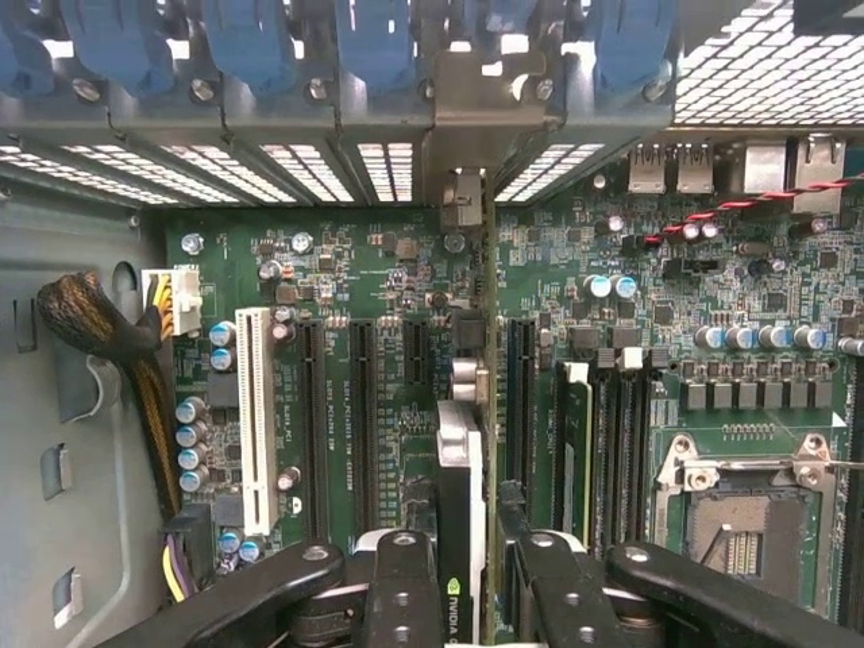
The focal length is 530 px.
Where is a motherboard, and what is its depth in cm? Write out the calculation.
Pixel: (672, 381)
Edge pixels: (173, 351), (850, 399)
Size in the image = √((850 − 173)² + (399 − 351)²) = 679 px
Real size ≈ 27.4 cm
Distance from the camera = focal length × real size ÷ size in the image = 530 × 27.4 ÷ 679 = 21.4 cm
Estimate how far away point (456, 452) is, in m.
0.140
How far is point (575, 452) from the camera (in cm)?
19.7
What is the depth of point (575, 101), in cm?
9.6
